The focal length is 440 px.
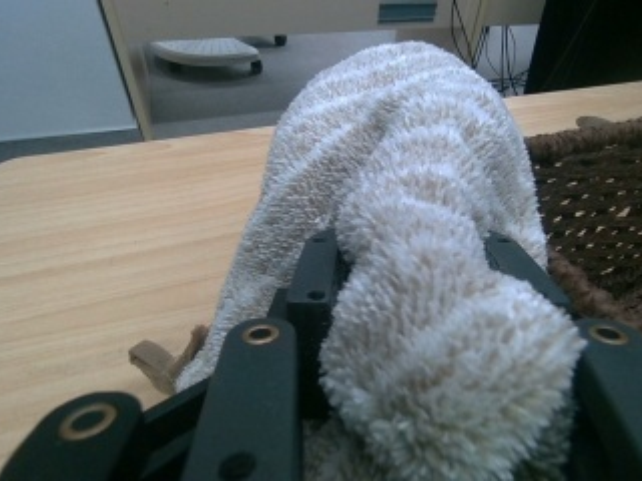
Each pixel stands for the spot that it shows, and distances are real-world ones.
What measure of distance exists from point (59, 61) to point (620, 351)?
4.877ft

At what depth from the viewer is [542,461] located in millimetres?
60

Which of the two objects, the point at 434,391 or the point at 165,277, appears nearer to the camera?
the point at 434,391

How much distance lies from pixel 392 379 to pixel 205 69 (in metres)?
2.037

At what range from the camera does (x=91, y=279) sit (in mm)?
271

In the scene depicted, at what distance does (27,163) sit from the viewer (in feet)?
1.170

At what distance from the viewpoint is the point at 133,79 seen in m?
1.345

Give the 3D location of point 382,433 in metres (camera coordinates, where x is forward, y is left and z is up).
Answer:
(0.064, -0.009, -0.029)

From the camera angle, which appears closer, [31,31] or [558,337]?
[558,337]

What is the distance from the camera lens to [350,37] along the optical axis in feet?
7.413

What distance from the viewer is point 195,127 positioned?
154.3cm

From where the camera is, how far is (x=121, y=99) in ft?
4.442

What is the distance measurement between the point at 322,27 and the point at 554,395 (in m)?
1.554

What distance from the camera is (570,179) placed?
184 millimetres

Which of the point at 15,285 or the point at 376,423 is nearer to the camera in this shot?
the point at 376,423

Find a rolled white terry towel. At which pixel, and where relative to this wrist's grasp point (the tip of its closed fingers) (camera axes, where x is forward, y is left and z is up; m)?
(418, 181), offset (-0.023, 0.000, 0.020)

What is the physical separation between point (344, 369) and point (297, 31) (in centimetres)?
152.5

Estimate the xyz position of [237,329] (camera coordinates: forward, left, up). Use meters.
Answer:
(0.075, 0.014, -0.015)
